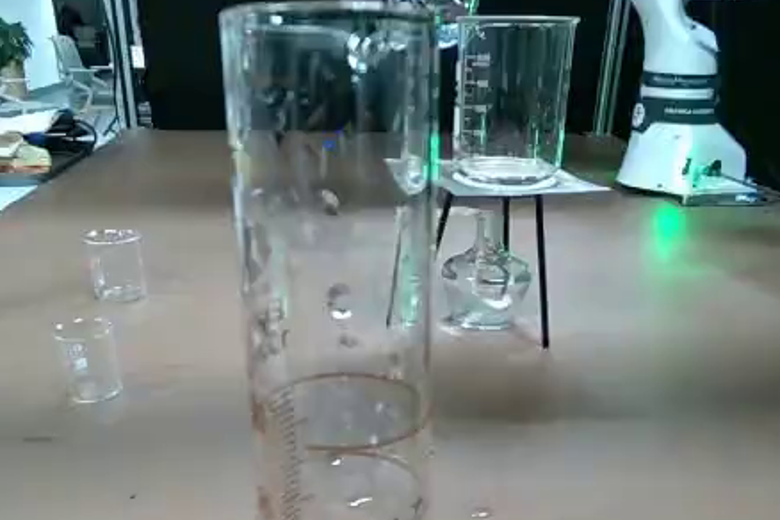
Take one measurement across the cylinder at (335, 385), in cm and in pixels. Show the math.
True span ≈ 3.0 cm
Endpoints: (250, 391), (428, 380)
Apparent span = √((428 - 250)² + (391 - 380)²) = 178 px
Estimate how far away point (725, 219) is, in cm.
98.3
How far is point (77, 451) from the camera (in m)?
0.419
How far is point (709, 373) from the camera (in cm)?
53.7
